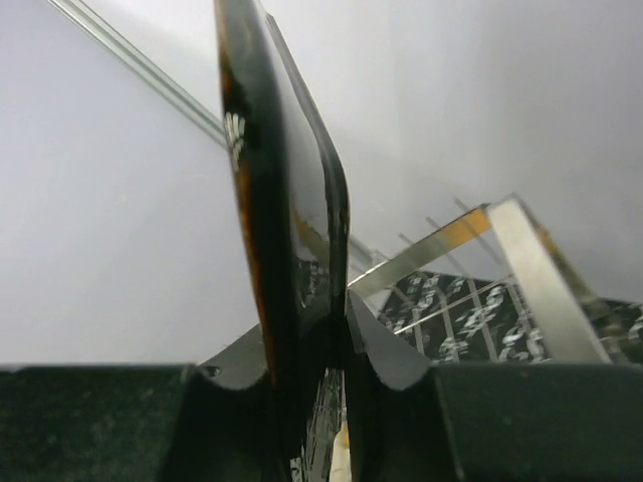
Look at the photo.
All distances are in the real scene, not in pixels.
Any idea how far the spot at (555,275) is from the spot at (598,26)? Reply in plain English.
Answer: They're about 202 millimeters apart.
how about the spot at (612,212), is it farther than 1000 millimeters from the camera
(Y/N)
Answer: N
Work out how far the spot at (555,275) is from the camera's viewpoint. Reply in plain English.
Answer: About 188 millimeters from the camera.
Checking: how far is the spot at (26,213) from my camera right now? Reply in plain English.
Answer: The spot at (26,213) sits about 660 millimeters away.
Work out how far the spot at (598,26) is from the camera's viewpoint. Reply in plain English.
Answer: It's roughly 270 millimeters from the lens.
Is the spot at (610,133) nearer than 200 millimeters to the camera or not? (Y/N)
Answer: N
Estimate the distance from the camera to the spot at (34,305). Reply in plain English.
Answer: Looks like 673 millimeters.
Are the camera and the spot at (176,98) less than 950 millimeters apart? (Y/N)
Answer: Y
